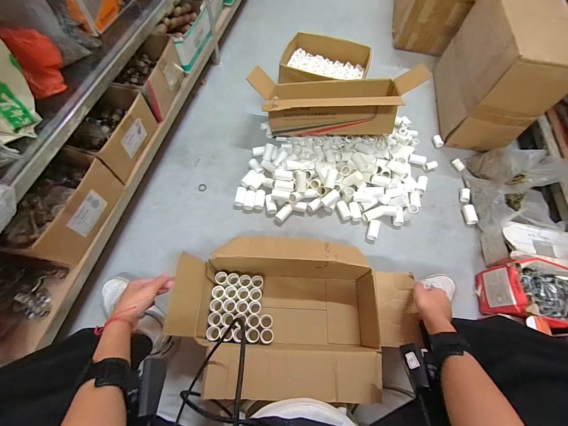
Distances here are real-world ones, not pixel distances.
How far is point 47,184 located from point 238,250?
445 millimetres

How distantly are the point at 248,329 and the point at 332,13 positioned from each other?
131.5 centimetres

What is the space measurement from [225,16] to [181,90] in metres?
0.43

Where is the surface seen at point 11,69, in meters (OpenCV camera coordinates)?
(-0.431, -0.226, 0.408)

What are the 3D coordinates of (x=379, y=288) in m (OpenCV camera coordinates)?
(0.207, 0.164, 0.558)

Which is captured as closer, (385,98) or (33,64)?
(33,64)

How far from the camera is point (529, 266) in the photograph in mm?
632

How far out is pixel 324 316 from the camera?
64.8cm

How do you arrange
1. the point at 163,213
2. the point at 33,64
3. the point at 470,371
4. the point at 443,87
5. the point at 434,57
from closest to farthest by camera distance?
1. the point at 470,371
2. the point at 33,64
3. the point at 163,213
4. the point at 443,87
5. the point at 434,57

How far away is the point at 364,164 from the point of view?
0.78m

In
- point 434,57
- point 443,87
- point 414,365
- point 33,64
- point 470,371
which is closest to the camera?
point 470,371

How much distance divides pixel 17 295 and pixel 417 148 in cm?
114.9

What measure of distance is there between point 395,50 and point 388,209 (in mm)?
803

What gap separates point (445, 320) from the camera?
41.1 centimetres

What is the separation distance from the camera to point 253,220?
30.33 inches

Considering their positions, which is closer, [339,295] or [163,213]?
[339,295]

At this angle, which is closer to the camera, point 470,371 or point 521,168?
point 470,371

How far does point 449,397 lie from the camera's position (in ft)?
1.02

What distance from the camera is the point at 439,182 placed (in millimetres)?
844

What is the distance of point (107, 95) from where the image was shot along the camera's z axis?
2.312ft

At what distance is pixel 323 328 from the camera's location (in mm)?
635

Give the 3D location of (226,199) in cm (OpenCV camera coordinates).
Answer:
(-17.5, -4.0, 79.2)

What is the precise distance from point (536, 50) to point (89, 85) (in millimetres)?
1025
